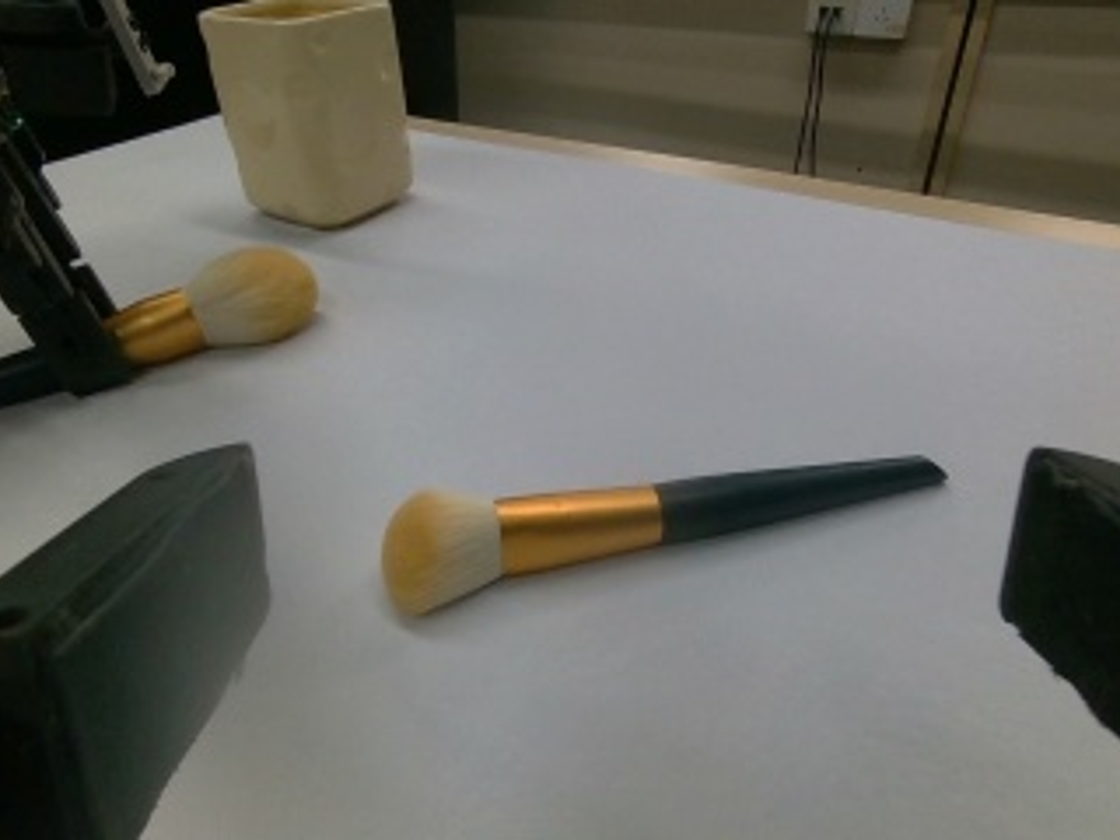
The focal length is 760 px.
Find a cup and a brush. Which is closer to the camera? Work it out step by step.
Cup: at (302, 54), depth ~ 37.4 cm
Brush: at (463, 540), depth ~ 19.8 cm
Depths: 19.8 < 37.4
Closer to the camera: brush
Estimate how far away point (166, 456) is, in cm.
26.3
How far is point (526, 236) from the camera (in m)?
0.416
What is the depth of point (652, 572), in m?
0.214
